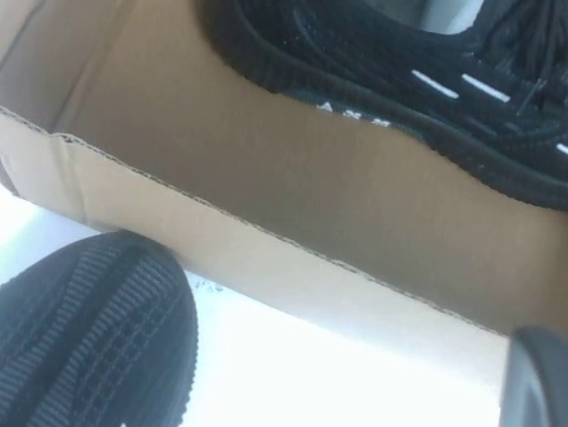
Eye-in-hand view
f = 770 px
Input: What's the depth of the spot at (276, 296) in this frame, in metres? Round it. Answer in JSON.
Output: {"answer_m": 0.32}
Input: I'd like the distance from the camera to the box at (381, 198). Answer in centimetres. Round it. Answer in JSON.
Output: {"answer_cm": 37}
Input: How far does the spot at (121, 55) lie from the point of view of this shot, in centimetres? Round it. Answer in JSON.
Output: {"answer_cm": 36}
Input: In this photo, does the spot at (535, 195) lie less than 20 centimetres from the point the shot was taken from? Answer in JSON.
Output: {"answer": false}
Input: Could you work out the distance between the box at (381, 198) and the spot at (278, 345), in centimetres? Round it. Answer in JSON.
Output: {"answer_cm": 9}
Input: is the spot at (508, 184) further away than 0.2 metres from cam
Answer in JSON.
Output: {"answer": true}
